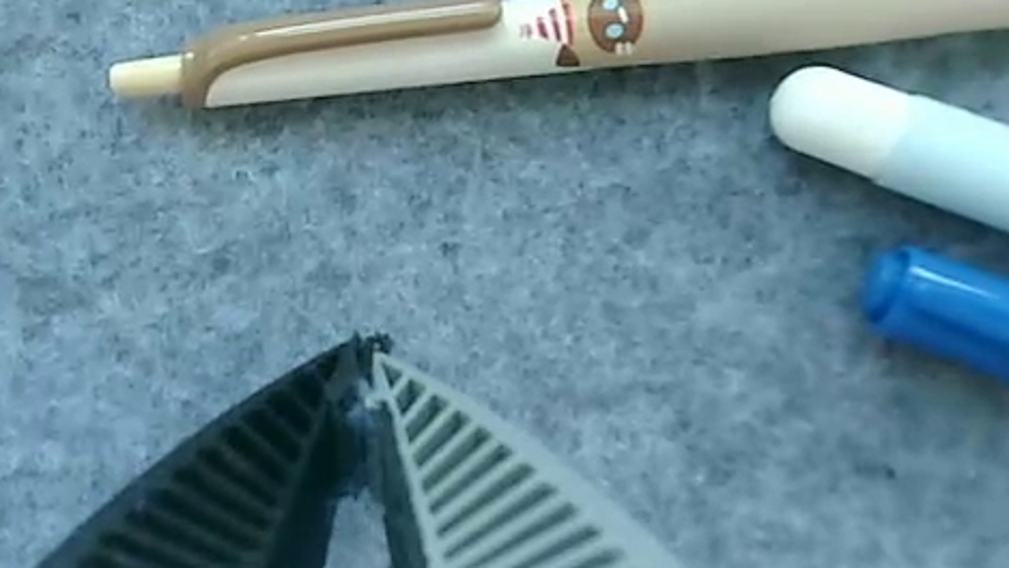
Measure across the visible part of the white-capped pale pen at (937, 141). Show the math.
Physical size ≈ 1.3 cm
Endpoints: (917, 198), (951, 105)
Size in pixels = √((951 − 917)² + (198 − 105)²) = 99 px
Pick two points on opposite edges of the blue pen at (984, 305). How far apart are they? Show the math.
Physical size ≈ 1.2 cm
Endpoints: (964, 362), (996, 275)
Size in pixels = √((996 − 964)² + (362 − 275)²) = 93 px
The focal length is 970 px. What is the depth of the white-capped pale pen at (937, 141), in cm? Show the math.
Distance = focal length × physical size / size in pixels = 970 × 1.3 / 99 = 12.7 cm
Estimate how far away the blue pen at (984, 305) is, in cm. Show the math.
Distance = focal length × physical size / size in pixels = 970 × 1.2 / 93 = 12.5 cm
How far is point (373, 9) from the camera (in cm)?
13.9
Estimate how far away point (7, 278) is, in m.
0.15
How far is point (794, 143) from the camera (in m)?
0.13
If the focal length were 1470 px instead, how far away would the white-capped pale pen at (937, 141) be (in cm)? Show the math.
Distance = focal length × physical size / size in pixels = 1470 × 1.3 / 99 = 19.3 cm
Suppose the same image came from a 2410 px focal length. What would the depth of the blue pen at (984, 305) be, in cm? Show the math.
Distance = focal length × physical size / size in pixels = 2410 × 1.2 / 93 = 31.1 cm
